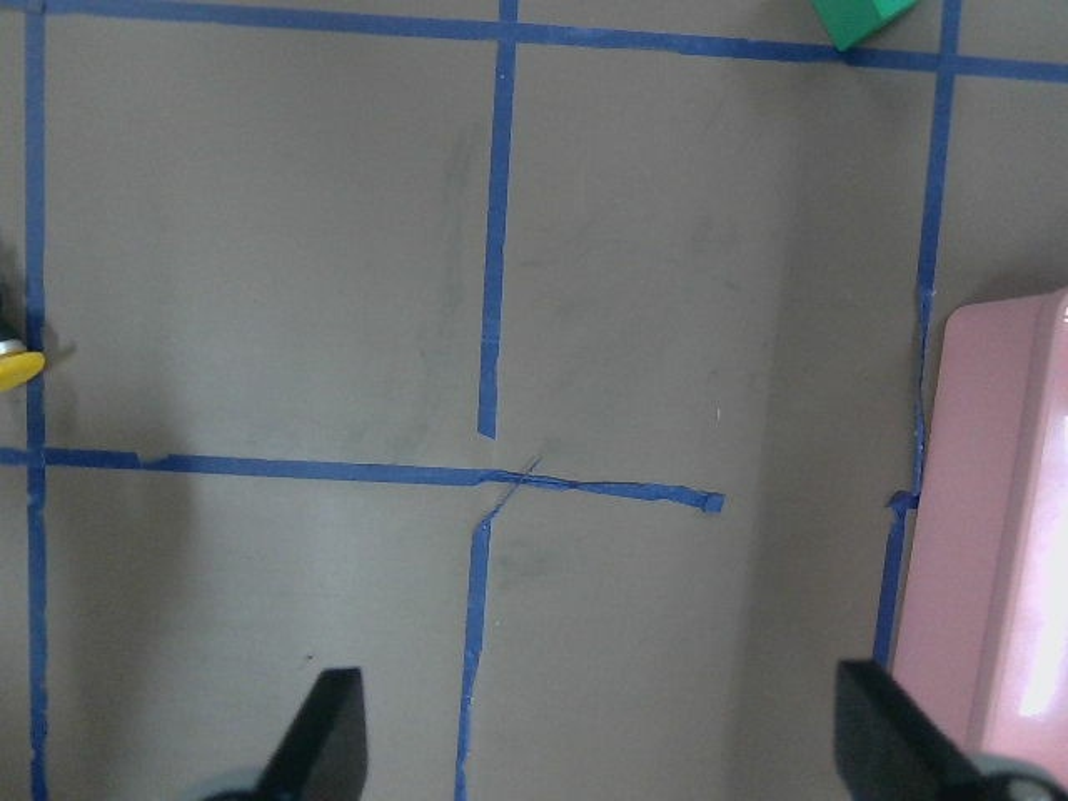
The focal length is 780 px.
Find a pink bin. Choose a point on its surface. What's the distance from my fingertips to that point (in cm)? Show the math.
Where the fingertips would meet: at (594, 681), depth ~ 16.0 cm
Pink bin: at (980, 658), depth ~ 36.7 cm
Ahead = object depth - fingertip depth = 36.7 - 16.0 = 20.7 cm
Right of the fingertips ~ 19.9 cm
Down from the fingertips ~ 6.4 cm
Straight-line distance = sqrt(ahead**2 + right**2 + down**2) = sqrt(20.7**2 + 19.9**2 + 6.4**2) = 29.4 cm
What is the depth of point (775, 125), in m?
0.415
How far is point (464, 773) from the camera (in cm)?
45.2
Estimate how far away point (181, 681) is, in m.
0.438
